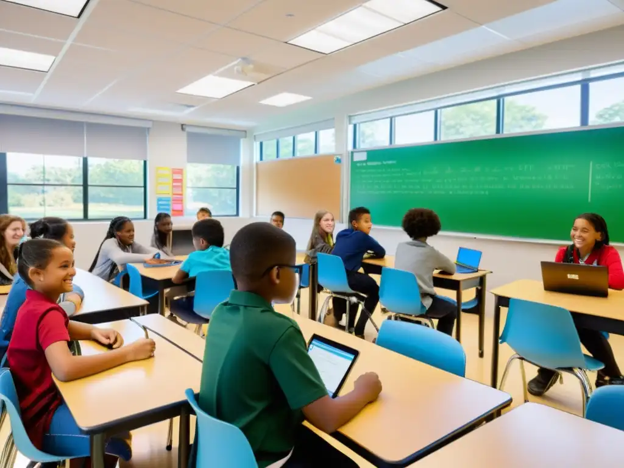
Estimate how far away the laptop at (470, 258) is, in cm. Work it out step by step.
Endpoints: (454, 262), (480, 262)
True size: about 22.7 cm
Size in the image = 480 - 454 = 26 px
Focal length: about 430 px
Distance from the camera = focal length * true size / size in the image = 430 * 22.7 / 26 = 375.4 cm
